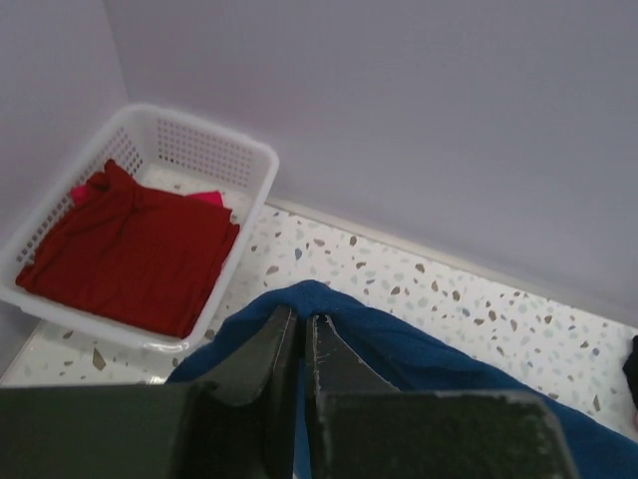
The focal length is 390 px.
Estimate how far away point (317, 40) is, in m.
0.458
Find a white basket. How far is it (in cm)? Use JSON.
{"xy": [175, 152], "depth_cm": 65.8}
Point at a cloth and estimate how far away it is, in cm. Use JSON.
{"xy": [136, 254], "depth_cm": 55.5}
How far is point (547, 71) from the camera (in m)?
0.419
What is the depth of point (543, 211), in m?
0.585
